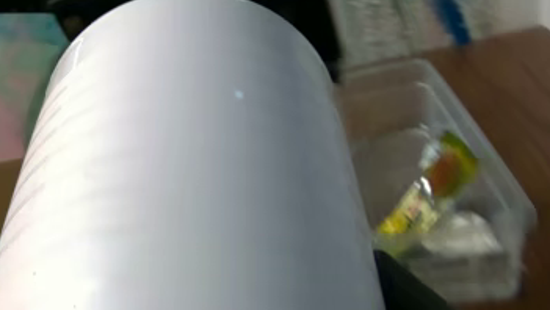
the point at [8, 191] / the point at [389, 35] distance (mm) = 885
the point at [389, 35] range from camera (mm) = 901
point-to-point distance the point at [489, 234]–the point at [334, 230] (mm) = 398
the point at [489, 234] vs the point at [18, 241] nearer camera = point at [18, 241]
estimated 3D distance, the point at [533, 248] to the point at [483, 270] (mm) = 98
